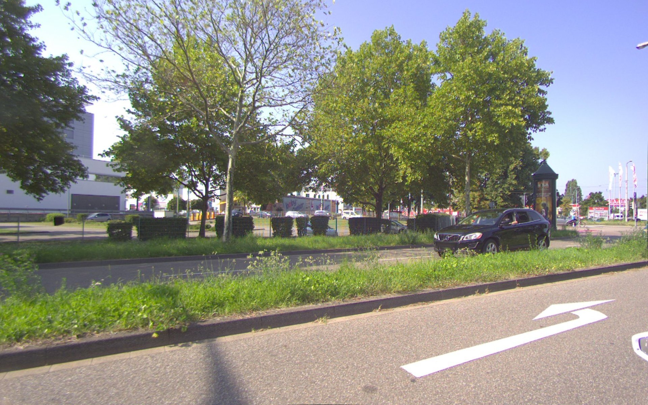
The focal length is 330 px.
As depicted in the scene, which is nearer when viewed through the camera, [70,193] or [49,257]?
[49,257]

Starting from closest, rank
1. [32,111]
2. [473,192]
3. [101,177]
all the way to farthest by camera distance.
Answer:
[32,111], [101,177], [473,192]

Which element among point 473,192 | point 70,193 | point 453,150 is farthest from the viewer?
point 473,192

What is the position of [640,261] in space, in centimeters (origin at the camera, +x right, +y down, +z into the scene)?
(867, 151, 918)

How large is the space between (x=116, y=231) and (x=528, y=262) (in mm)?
19032

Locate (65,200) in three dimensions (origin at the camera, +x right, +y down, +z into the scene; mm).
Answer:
(-46360, -797, 59029)

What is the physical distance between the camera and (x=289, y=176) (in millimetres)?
26672

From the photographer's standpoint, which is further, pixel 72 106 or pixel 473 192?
pixel 473 192

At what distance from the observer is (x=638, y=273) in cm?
768

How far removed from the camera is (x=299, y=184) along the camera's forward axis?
2737cm

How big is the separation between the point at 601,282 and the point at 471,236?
13.3 ft

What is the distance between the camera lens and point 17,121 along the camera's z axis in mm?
16410

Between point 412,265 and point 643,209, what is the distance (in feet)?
278

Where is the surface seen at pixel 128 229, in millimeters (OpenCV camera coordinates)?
(-10861, 1299, 18194)

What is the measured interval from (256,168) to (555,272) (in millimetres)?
18365

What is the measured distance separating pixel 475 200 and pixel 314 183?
177 ft

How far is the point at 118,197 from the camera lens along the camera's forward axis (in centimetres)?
6752

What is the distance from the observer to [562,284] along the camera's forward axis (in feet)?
21.1

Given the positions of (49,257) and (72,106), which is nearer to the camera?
(49,257)

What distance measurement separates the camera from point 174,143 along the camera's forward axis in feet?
74.6

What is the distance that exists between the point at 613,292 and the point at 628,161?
282ft

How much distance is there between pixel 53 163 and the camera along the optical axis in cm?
1841

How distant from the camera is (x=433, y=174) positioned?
2757 centimetres
